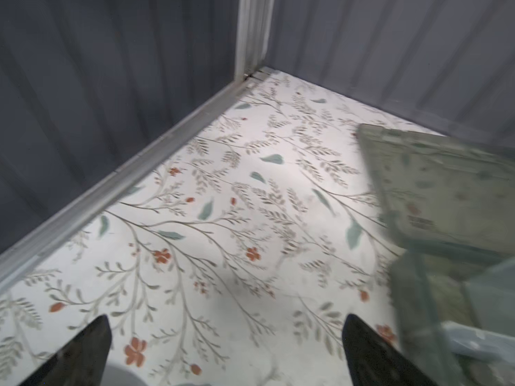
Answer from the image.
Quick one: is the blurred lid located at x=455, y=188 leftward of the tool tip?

no

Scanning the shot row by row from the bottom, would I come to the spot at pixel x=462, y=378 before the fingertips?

Yes.

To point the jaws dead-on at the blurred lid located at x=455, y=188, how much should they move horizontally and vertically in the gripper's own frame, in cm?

Move the gripper 29.2 centimeters to the right and 3.9 centimeters down.

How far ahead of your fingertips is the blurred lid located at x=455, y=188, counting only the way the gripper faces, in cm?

Still 20.5 centimeters.

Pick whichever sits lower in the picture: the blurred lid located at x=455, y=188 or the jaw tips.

In the picture, the jaw tips appear lower than the blurred lid located at x=455, y=188.

